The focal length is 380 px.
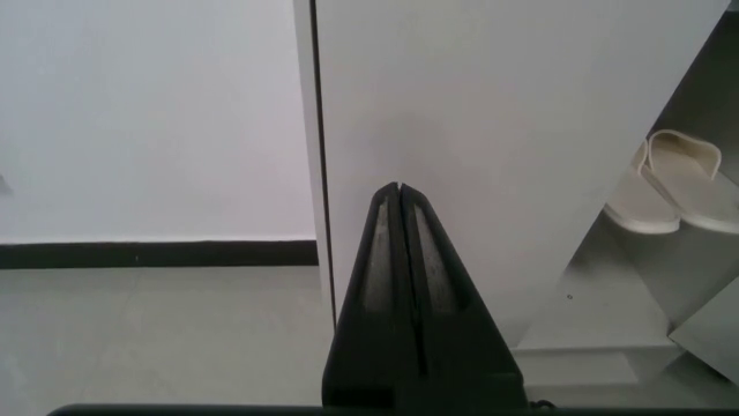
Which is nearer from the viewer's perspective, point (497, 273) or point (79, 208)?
point (497, 273)

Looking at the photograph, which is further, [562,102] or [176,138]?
[176,138]

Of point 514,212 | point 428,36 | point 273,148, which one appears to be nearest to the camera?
point 428,36

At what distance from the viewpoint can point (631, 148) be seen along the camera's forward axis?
0.906 ft

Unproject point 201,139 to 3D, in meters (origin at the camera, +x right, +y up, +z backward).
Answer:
(-0.246, 0.111, -0.567)

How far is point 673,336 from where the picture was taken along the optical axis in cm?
50.8

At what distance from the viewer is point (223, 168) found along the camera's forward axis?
604 mm

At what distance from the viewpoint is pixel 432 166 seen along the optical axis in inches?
10.95

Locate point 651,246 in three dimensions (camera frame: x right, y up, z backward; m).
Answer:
(0.430, -0.049, -0.567)

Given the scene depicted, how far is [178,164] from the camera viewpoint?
1.960 feet

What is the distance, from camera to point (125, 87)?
511mm

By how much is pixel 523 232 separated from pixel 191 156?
493 mm

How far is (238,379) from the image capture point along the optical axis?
60.6 centimetres

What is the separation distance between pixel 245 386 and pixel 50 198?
454mm

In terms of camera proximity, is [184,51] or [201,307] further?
[201,307]

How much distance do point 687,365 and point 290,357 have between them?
0.672 m

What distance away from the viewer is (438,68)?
0.228m

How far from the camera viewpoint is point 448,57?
0.224 meters

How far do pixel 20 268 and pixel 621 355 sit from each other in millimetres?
1110

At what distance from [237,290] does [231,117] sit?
335 millimetres

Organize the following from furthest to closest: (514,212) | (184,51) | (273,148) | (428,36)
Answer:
(273,148) > (184,51) > (514,212) > (428,36)

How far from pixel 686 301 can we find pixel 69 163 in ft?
3.006

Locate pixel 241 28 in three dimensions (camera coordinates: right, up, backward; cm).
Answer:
(-15.2, 22.7, -46.4)
